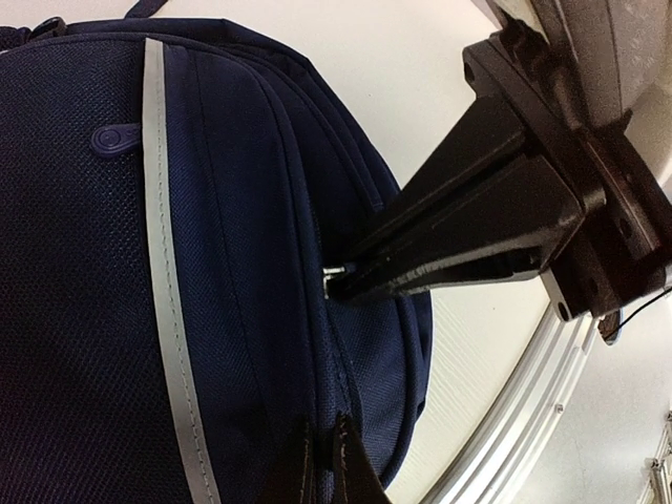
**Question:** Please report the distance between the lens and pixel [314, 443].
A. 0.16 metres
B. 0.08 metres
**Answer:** B. 0.08 metres

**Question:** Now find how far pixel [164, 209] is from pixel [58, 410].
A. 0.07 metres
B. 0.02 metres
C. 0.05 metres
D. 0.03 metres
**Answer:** A. 0.07 metres

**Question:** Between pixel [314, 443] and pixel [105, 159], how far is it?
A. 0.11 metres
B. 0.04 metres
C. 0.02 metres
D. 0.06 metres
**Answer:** A. 0.11 metres

